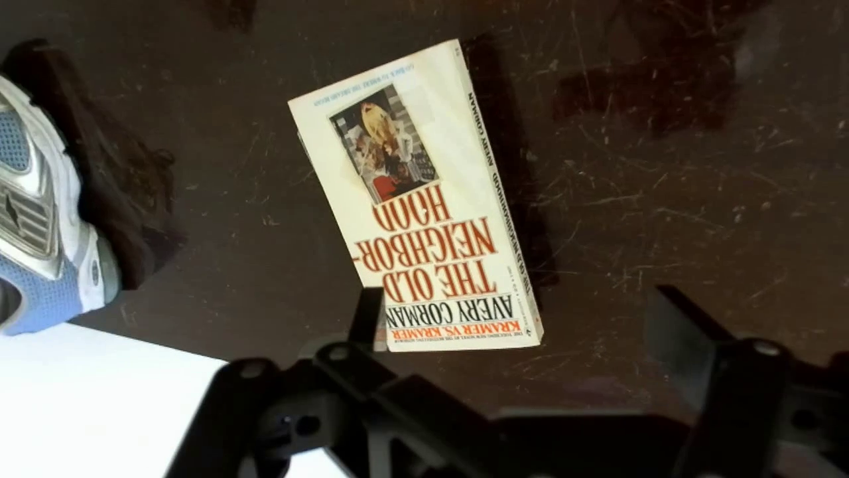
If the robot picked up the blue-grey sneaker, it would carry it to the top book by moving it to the right in the frame.
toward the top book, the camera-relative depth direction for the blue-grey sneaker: closer
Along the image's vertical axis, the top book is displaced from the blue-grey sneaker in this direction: up.
